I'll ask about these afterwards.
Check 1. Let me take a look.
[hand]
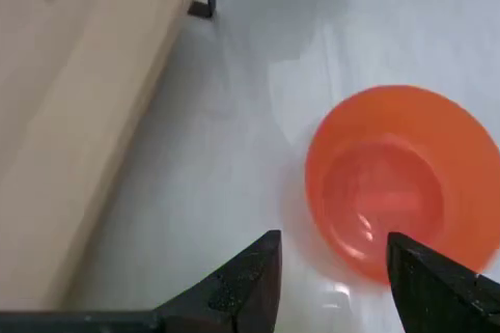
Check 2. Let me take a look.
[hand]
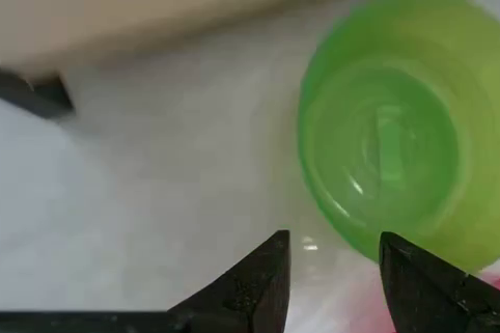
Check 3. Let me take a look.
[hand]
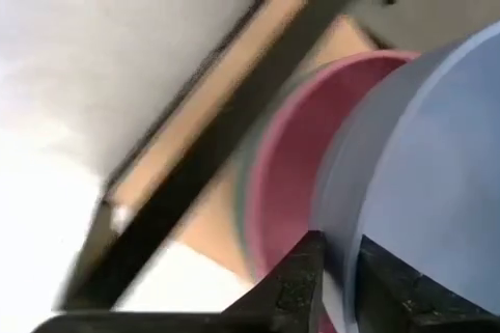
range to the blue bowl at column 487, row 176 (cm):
16.1
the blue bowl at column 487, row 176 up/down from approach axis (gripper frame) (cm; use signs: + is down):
-0.4
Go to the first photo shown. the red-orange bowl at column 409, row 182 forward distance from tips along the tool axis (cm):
11.6
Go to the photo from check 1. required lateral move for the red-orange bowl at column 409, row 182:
right
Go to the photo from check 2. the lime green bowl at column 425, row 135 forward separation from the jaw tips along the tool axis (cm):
9.2
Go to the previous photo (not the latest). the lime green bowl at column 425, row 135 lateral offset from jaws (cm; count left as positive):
-5.9
